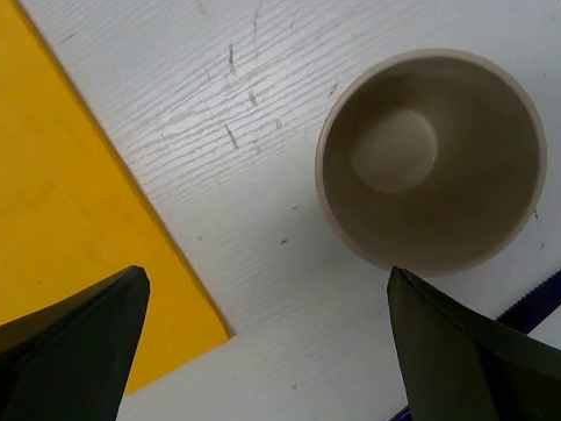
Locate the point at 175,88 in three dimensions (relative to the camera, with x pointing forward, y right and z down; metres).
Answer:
(0.265, -0.060, -0.070)

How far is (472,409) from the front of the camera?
82mm

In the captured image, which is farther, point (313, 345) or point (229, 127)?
point (313, 345)

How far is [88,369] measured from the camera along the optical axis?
0.346ft

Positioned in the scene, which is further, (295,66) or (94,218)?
(94,218)

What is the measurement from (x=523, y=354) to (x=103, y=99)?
25.8 cm

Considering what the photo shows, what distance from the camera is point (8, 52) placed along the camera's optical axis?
269mm

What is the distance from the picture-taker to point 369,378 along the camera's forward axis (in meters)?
0.286

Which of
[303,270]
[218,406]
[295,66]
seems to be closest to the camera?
[295,66]

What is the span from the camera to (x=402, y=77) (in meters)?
0.225

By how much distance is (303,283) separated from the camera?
0.914 feet

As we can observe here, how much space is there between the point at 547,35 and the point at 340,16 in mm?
108

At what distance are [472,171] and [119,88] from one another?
20.0cm

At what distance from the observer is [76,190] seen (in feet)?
0.925

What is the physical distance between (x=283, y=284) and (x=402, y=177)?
0.095 metres

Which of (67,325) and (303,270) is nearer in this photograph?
(67,325)

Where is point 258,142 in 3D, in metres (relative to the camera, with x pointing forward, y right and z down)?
(0.265, -0.013, -0.039)

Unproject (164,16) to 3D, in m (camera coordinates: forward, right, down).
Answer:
(0.258, -0.065, -0.108)

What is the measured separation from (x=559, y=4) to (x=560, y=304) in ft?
0.540

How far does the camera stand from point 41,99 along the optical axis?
0.895ft

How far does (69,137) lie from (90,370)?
205mm

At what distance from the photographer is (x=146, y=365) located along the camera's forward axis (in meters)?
0.302

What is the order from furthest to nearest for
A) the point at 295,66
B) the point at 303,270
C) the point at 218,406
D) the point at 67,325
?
the point at 218,406, the point at 303,270, the point at 295,66, the point at 67,325
